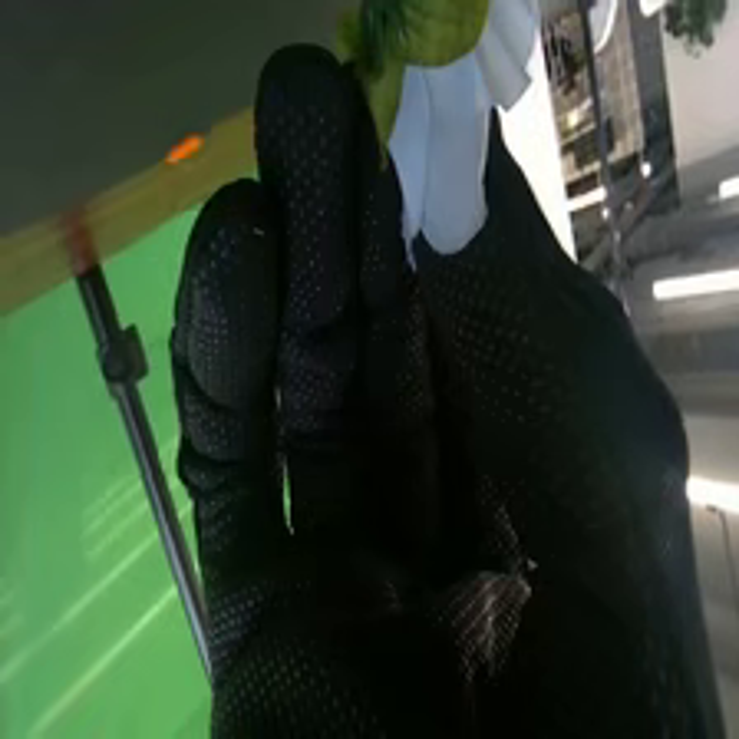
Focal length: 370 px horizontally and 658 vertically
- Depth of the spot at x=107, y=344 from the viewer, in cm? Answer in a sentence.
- Looking through the camera, the spot at x=107, y=344 is about 35.5 cm away.
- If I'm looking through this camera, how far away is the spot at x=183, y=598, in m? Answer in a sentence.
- From the lens, the spot at x=183, y=598 is about 0.392 m away.
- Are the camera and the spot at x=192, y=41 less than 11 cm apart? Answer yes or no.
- no
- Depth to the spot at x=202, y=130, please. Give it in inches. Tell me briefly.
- The spot at x=202, y=130 is at a depth of 10.0 in.
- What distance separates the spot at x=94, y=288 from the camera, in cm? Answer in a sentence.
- The range from the camera to the spot at x=94, y=288 is 35.0 cm.
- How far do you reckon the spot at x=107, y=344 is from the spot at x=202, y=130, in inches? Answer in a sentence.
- The estimated distance from the spot at x=202, y=130 to the spot at x=107, y=344 is 7.5 in.
